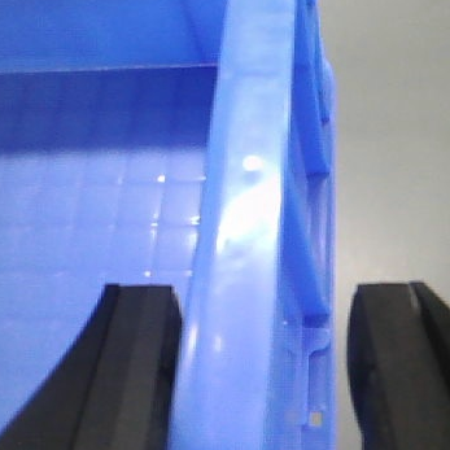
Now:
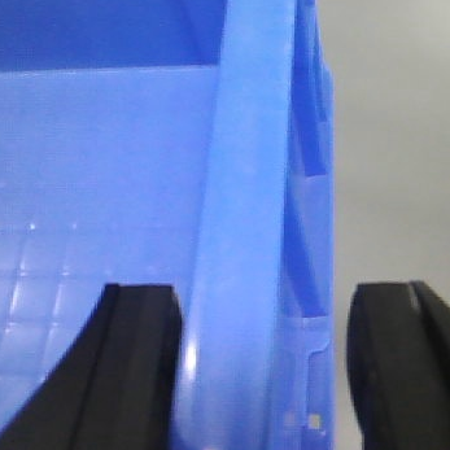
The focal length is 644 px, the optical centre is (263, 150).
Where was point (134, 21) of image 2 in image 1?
[134, 22]
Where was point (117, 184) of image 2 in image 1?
[117, 185]
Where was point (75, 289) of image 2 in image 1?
[75, 290]
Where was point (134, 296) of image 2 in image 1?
on the gripper
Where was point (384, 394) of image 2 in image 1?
on the gripper
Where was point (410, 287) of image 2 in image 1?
on the gripper
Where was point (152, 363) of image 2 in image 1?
on the gripper
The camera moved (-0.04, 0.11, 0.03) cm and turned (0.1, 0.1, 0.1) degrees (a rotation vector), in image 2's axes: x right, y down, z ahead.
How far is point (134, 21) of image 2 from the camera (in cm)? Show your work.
Same point in image 1: (134, 22)
Lens distortion: small
Without the rotation = (134, 22) rotated by (-0.1, -0.1, -0.1) degrees = (133, 23)
Parallax in y = 23 - 21 = 2 px, too small to triangulate
Depth by eye: about 30.1 cm
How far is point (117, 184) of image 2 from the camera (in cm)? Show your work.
Same point in image 1: (117, 185)
Lens distortion: small
Without the rotation = (117, 185) rotated by (-0.1, -0.1, -0.1) degrees = (116, 186)
Parallax in y = 186 - 184 = 2 px, too small to triangulate
Depth by eye: about 31.1 cm
